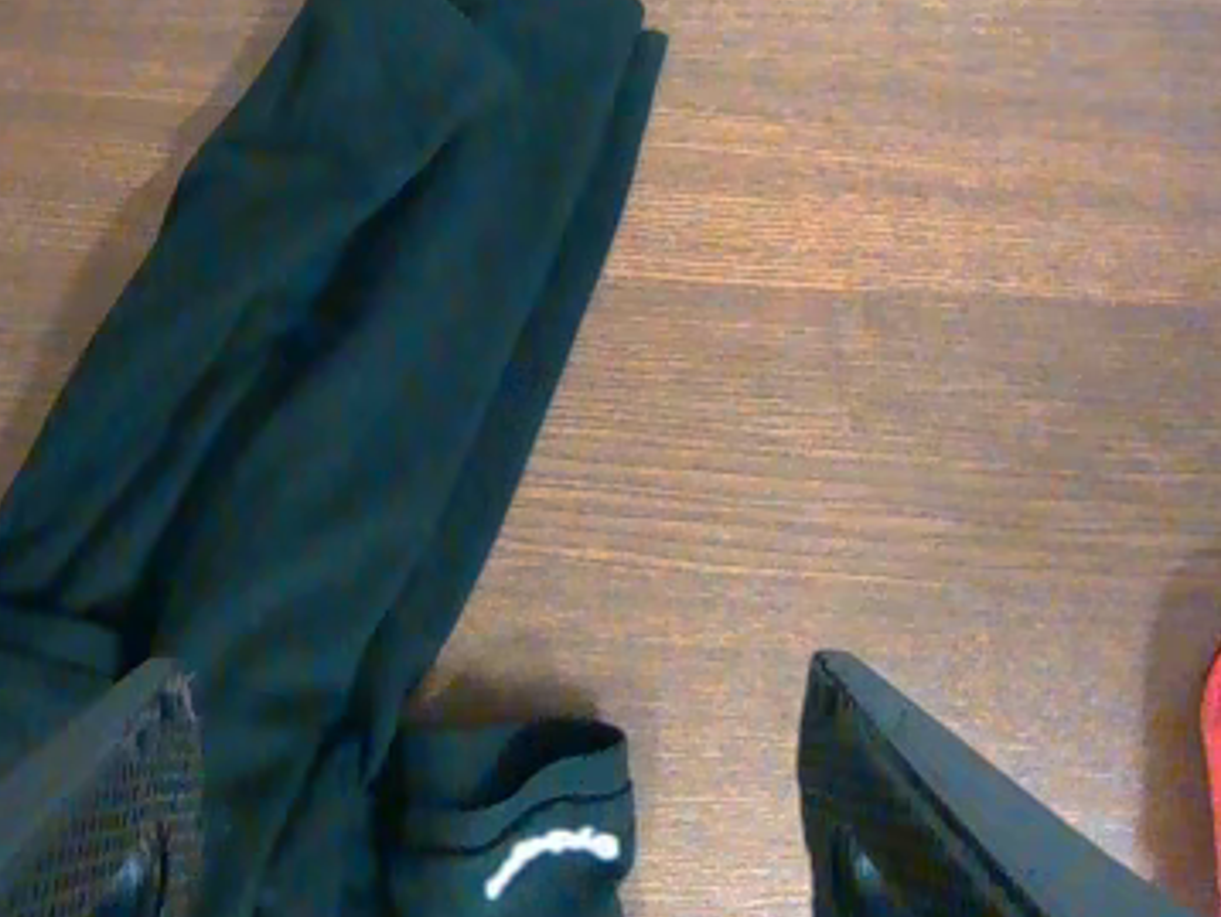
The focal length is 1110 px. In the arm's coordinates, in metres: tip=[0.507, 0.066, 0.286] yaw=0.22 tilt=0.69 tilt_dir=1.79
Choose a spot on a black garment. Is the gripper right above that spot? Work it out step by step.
Black garment: at (257, 495)
Spot straight below the gripper: (501, 622)
Error right in the image ~ -0.081 m
Error up in the image ~ 0.042 m
Image right, in the arm's axes = (cos(yaw), sin(yaw)) = (cos(0.22), sin(0.22)) = (0.976, 0.218)
Image up, in the arm's axes = (-sin(yaw), cos(yaw)) = (-0.218, 0.976)
Move = error right * image right + error up * image up = -0.081 * (0.976, 0.218) + 0.042 * (-0.218, 0.976) = (-0.088, 0.023) m
Goal = tip + move = (0.507, 0.066) + (-0.088, 0.023) = (0.419, 0.089) m
Length of the move = sqrt((-0.088)**2 + 0.023**2) = 0.091 m
Lined up (within 0.02 m)? 0.091 >= 0.02, so no
